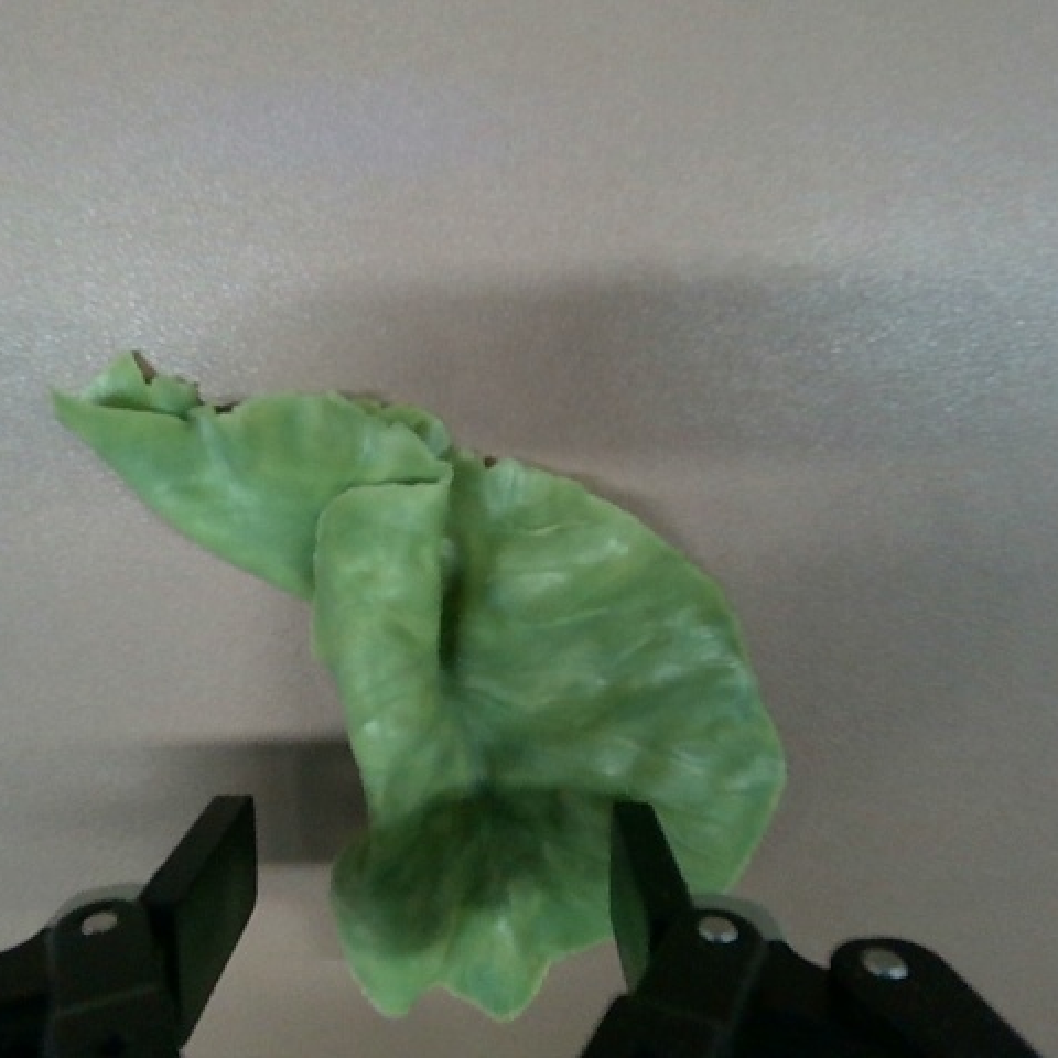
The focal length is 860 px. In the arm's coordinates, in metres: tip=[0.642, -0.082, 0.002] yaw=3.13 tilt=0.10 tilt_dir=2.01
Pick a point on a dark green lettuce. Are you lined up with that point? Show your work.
Dark green lettuce: pixel (538, 666)
Spot straight below the gripper: (431, 861)
Gap right in the image ≈ 0.020 m
Gap up in the image ≈ 0.041 m
Image right, in the arm's axes = (cos(yaw), sin(yaw)) = (cos(3.13), sin(3.13)) = (-1.000, 0.012)
Image up, in the arm's axes = (-sin(yaw), cos(yaw)) = (-0.012, -1.000)
Move = gap right · image right + gap up · image up = 0.020 · (-1.000, 0.012) + 0.041 · (-0.012, -1.000) = (-0.020, -0.041) m
Goal = tip + move = (0.642, -0.082) + (-0.020, -0.041) = (0.622, -0.123) m
Length of the move = √((-0.020)² + (-0.041)²) = 0.046 m
Lined up (within 0.02 m)? 0.046 ≥ 0.02, so no
